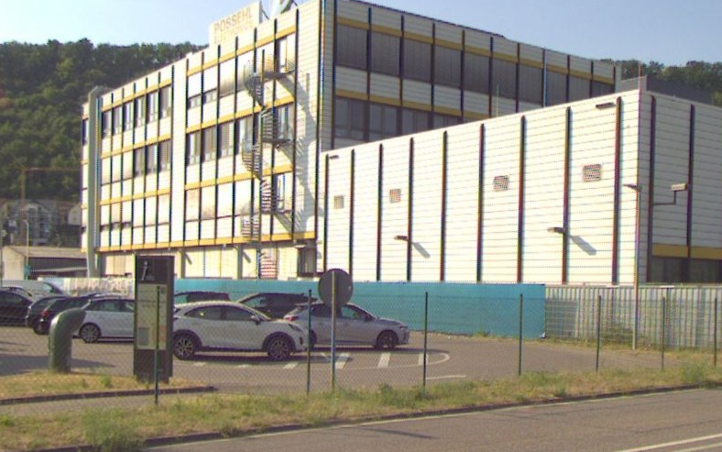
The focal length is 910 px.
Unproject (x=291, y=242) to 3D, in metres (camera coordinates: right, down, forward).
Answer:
(-4.23, 1.01, 55.29)

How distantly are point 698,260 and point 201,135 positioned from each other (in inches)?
1444

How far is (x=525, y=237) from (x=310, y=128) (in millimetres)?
18229

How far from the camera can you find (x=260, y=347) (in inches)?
966

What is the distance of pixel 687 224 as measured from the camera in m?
36.5

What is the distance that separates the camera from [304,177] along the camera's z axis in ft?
177

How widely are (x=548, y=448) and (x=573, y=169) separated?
2931 centimetres

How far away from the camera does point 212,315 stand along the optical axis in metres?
24.6

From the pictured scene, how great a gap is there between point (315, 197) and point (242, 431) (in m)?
42.7

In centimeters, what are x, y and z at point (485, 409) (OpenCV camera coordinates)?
(175, 251, 1281)

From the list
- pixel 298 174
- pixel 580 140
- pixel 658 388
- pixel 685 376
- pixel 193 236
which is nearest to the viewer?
pixel 658 388

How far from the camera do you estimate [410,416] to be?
11.9 m

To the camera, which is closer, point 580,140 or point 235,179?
point 580,140

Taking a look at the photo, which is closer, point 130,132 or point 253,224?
point 253,224

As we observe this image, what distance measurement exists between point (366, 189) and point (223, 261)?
56.5ft

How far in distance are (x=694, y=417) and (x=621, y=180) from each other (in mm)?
24316

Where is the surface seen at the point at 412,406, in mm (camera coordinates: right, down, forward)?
(709, 2373, 12293)

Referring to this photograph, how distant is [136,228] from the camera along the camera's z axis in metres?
74.3

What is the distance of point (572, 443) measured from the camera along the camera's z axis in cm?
974

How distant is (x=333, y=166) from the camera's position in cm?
5148

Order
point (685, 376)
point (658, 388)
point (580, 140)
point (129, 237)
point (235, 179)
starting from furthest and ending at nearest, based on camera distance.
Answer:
1. point (129, 237)
2. point (235, 179)
3. point (580, 140)
4. point (685, 376)
5. point (658, 388)

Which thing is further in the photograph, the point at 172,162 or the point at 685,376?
the point at 172,162

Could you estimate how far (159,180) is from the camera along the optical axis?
70.4 m
